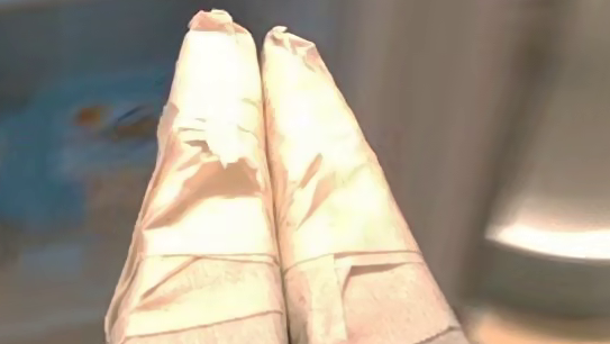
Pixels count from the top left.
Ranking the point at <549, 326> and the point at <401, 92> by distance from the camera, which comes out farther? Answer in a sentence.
That would be the point at <549, 326>.
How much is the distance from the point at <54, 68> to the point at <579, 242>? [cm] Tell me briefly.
Looks like 36.7 cm.
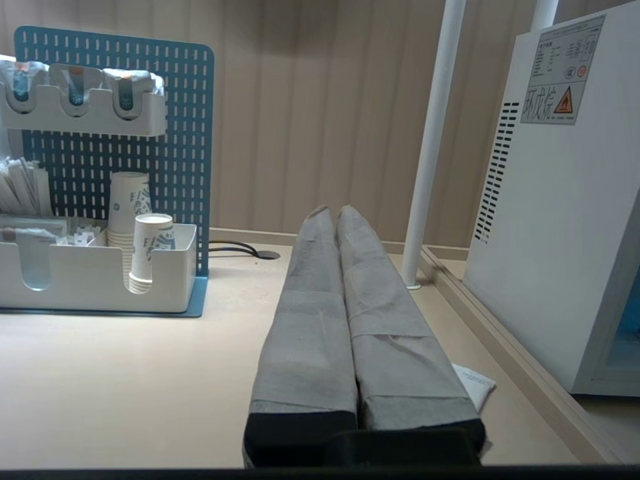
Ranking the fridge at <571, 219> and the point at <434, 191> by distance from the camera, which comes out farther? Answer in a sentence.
That would be the point at <434, 191>.
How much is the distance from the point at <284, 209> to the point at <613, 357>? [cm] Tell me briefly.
Looks like 67.5 cm.
